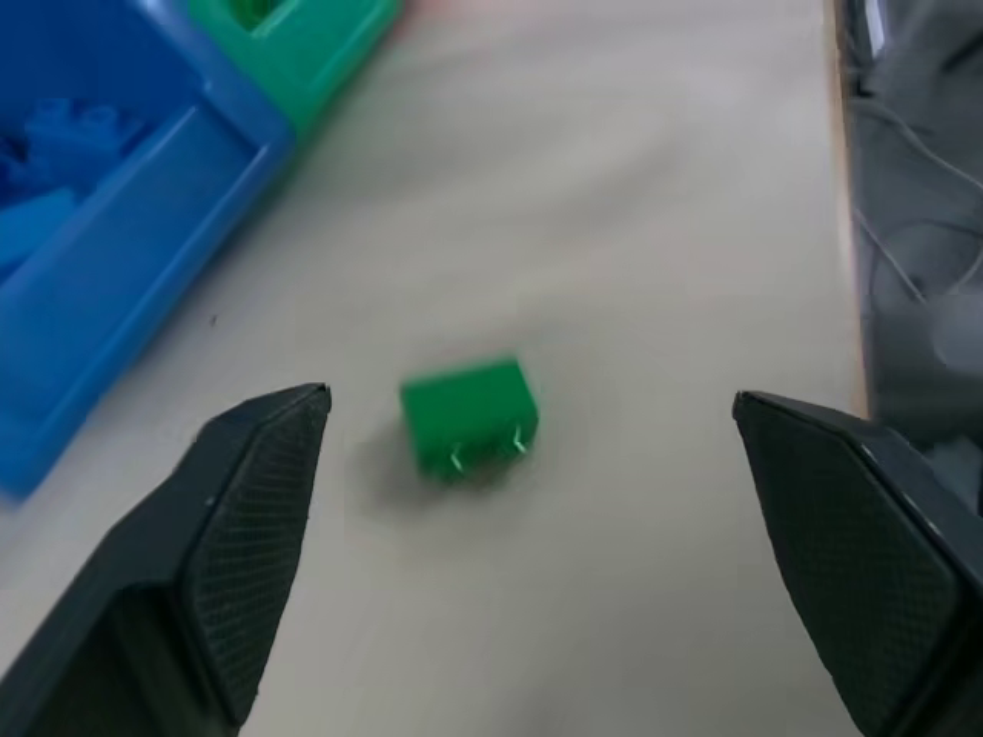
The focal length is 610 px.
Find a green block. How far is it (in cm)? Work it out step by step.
Pixel: (470, 413)
Endpoints: (409, 435), (535, 404)
Size in pixels = sqrt((535 - 409)**2 + (435 - 404)**2) = 130 px
Real size ~ 3.1 cm
Distance from the camera = focal length * real size / size in pixels = 610 * 3.1 / 130 = 14.5 cm
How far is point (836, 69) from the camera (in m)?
0.256
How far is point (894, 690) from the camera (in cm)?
6.3
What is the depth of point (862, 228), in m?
0.202
